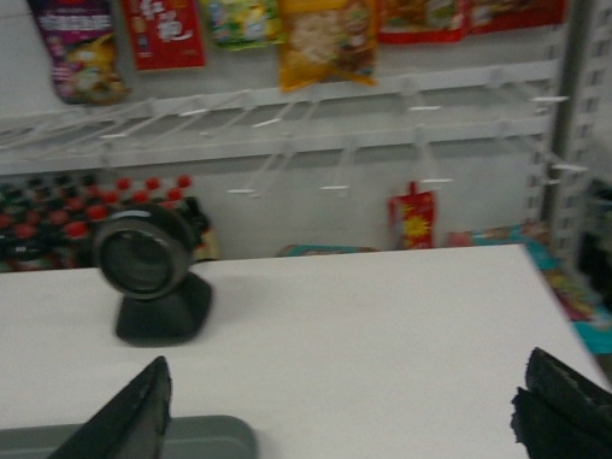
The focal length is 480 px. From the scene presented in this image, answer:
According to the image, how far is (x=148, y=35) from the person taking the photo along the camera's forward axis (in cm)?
91.2

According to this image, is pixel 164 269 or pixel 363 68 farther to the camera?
pixel 363 68

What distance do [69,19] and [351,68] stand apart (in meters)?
0.53

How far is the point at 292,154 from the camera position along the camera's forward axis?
1026 mm

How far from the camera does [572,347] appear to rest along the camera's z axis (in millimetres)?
413

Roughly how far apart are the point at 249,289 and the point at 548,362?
47.1 centimetres

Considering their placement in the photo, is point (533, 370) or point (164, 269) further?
point (164, 269)

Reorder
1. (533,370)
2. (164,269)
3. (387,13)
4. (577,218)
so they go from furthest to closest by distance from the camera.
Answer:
(577,218)
(387,13)
(164,269)
(533,370)

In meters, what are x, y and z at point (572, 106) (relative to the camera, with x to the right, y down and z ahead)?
(0.515, -0.237, 0.944)

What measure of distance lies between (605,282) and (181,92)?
918 mm

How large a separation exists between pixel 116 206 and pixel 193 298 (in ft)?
1.90

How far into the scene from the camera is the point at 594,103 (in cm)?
92.8

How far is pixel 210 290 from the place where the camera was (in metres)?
0.51

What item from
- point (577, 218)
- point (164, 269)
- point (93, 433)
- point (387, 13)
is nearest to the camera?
point (93, 433)

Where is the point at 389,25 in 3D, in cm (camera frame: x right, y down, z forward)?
(14.7, -36.0, 87.1)

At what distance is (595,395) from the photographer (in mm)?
84

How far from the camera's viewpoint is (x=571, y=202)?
39.76 inches

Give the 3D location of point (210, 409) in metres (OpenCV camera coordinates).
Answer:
(-0.081, 0.152, 0.392)

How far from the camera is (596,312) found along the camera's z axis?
78.7 cm

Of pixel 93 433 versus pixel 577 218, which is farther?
pixel 577 218

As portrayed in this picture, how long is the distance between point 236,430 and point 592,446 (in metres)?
0.31

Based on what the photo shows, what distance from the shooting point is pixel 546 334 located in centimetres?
43.1

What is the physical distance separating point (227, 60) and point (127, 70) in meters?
0.20
